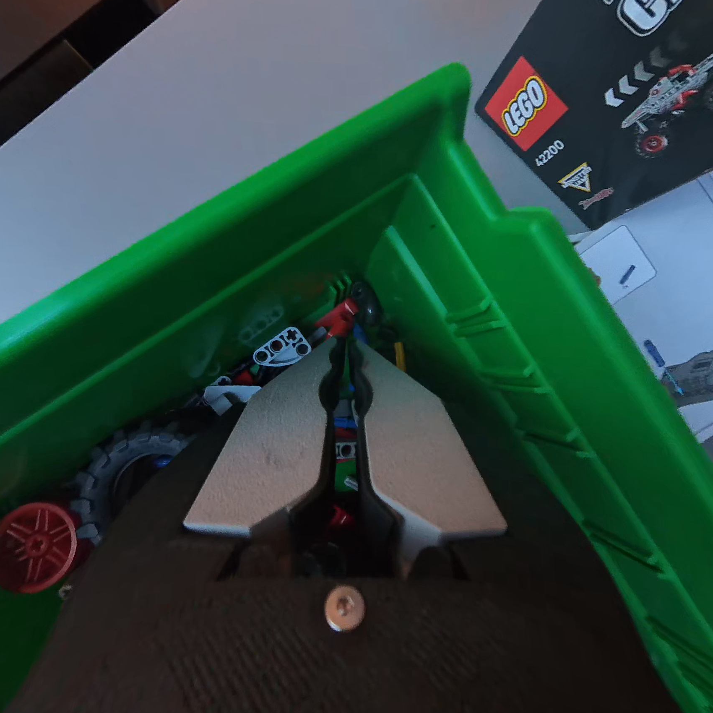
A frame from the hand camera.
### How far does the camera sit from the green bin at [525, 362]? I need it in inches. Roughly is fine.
Around 4 inches.

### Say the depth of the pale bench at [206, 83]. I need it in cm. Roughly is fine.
16 centimeters or so.

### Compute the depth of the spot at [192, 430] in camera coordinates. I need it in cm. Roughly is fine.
Approximately 13 centimeters.

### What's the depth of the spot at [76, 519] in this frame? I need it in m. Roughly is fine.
Depth: 0.12 meters.

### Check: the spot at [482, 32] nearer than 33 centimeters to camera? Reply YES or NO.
YES.

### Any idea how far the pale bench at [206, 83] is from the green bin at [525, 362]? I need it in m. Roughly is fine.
Best guess: 0.19 meters.

